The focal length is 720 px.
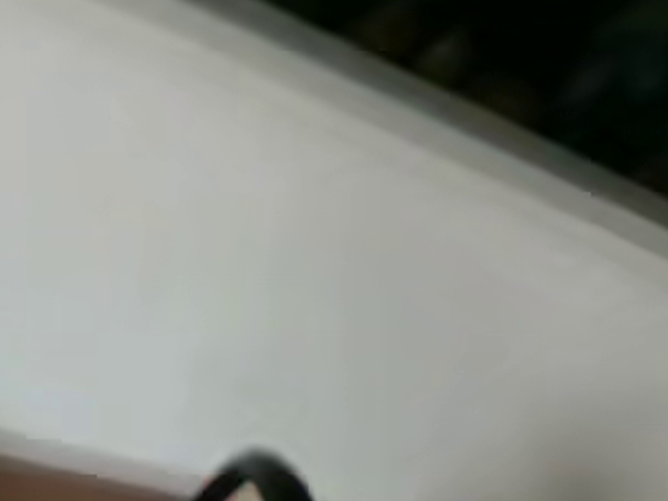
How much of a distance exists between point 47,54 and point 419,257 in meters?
0.27

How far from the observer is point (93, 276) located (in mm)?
479

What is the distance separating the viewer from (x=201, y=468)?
589 millimetres

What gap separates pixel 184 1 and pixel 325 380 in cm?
29.6

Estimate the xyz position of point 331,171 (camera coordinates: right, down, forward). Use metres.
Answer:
(-0.002, -0.050, 0.467)

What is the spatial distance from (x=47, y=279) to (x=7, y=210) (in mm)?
54

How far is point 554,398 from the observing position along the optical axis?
0.61 metres

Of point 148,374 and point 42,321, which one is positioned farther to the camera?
point 148,374

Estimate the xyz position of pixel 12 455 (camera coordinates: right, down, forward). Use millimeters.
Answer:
(-256, 163, 548)

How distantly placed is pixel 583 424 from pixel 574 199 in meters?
0.23

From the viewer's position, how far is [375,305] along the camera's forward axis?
530 mm

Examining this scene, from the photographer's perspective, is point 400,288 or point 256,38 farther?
point 400,288

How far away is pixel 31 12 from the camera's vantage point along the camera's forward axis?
0.39 m

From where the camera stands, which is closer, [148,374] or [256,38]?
[256,38]

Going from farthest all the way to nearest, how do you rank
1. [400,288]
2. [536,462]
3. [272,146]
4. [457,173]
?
[536,462], [400,288], [457,173], [272,146]

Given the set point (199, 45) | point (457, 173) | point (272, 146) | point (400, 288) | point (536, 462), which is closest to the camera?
point (199, 45)

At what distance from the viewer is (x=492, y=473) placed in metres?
0.65

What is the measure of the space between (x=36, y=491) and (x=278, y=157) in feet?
1.12

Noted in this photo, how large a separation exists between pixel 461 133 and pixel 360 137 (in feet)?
0.22

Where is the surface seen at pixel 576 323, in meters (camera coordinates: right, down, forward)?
(0.192, 0.059, 0.571)

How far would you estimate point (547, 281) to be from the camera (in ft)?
1.78

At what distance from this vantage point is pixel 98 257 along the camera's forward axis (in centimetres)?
47.3

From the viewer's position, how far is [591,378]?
0.61 m
